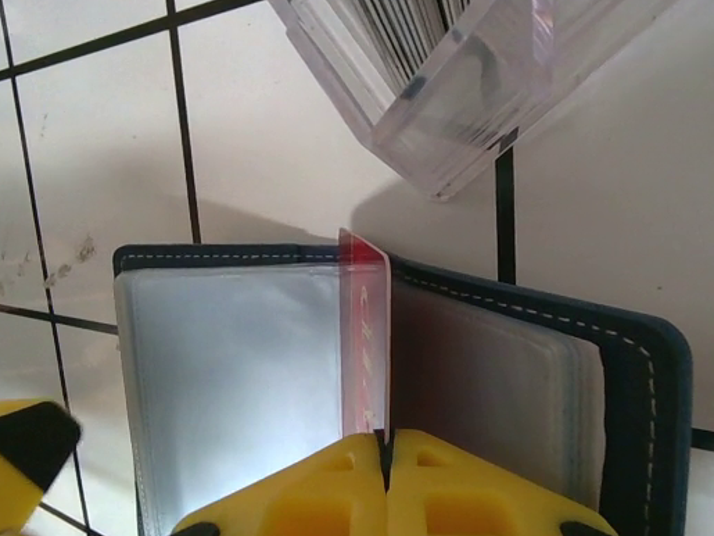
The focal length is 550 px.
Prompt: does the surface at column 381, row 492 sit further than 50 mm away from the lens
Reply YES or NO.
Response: YES

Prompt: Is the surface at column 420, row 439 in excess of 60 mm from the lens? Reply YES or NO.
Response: YES

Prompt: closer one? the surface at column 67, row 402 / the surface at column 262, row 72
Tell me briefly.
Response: The surface at column 262, row 72 is closer.

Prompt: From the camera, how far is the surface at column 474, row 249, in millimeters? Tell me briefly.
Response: About 119 mm.

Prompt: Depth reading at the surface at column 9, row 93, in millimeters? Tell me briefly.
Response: Somewhere near 223 mm.

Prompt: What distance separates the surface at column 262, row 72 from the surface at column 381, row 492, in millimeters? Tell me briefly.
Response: Estimated: 113 mm.

